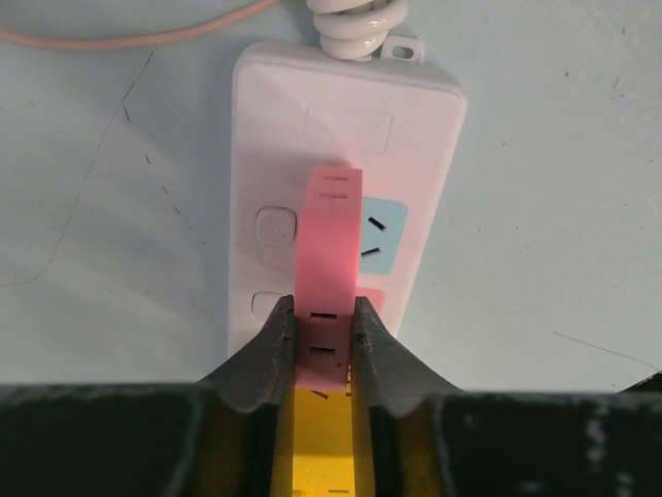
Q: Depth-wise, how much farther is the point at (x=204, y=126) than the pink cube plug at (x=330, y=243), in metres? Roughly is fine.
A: 0.06
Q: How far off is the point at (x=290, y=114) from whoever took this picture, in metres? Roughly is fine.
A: 0.15
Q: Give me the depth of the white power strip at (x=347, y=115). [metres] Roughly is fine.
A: 0.15
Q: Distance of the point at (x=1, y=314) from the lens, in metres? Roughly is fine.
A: 0.24
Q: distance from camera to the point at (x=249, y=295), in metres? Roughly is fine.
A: 0.19
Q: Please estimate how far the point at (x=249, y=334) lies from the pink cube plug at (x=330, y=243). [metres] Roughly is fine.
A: 0.10
